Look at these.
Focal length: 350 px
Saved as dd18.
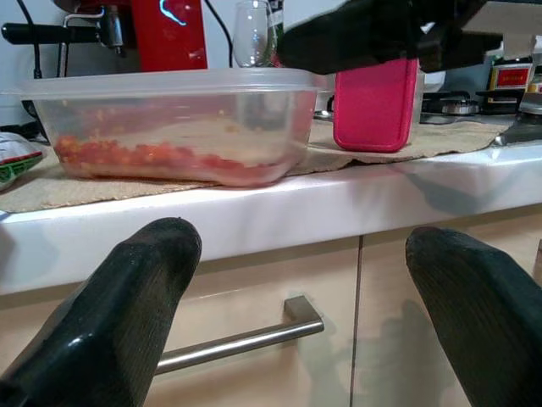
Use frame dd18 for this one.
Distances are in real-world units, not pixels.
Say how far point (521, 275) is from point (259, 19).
67.2 centimeters
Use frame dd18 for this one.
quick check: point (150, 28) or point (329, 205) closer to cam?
point (329, 205)
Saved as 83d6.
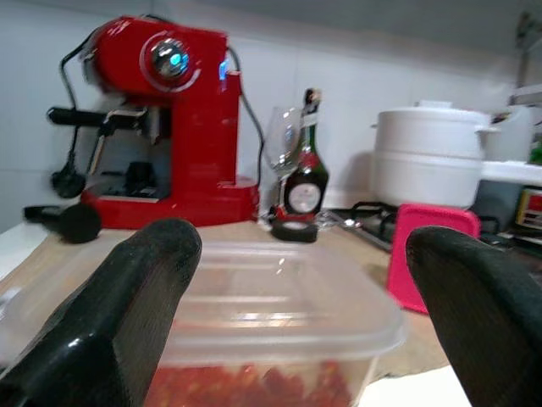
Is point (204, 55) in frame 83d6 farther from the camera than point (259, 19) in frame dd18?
no
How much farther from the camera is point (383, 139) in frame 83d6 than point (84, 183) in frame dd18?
44.4 centimeters
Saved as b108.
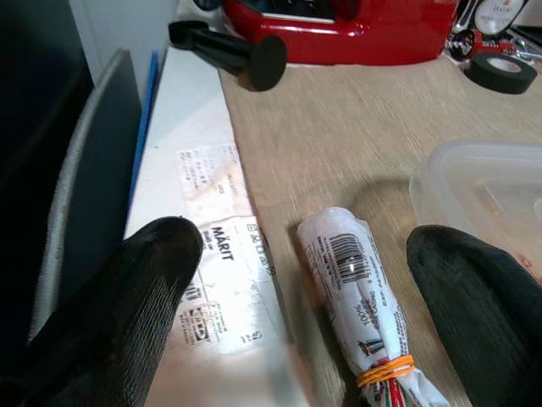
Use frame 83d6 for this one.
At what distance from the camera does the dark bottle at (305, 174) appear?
65.2 centimeters
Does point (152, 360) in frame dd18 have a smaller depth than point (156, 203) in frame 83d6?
yes
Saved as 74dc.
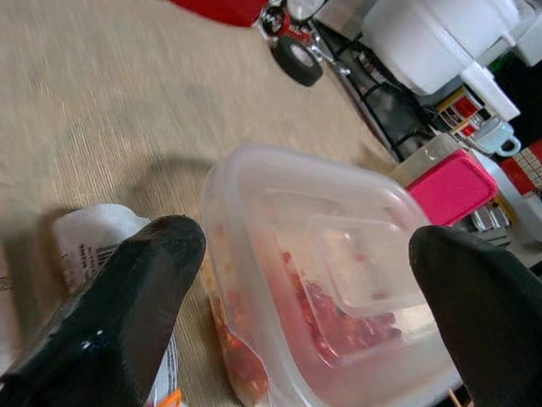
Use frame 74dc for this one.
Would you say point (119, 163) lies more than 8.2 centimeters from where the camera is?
yes
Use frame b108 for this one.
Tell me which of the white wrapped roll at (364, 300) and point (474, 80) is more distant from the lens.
point (474, 80)
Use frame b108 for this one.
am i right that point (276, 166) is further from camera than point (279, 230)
yes
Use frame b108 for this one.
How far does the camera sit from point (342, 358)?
15.8 centimeters
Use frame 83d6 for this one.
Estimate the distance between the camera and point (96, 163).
50.0 centimeters
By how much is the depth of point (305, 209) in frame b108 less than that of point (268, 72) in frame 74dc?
16.2 centimeters
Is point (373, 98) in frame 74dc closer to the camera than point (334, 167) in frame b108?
no
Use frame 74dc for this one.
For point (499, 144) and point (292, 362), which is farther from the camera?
point (499, 144)
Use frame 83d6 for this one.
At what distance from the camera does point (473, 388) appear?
7.2 centimeters
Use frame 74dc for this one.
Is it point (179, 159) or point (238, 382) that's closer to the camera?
point (238, 382)
